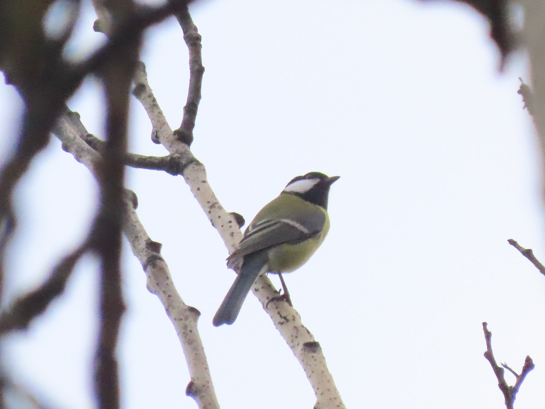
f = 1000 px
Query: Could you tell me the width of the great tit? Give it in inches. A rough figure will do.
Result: 2 inches
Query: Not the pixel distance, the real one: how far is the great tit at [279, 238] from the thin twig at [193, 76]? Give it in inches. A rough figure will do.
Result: 6 inches
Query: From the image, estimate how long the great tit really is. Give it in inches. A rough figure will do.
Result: 5 inches
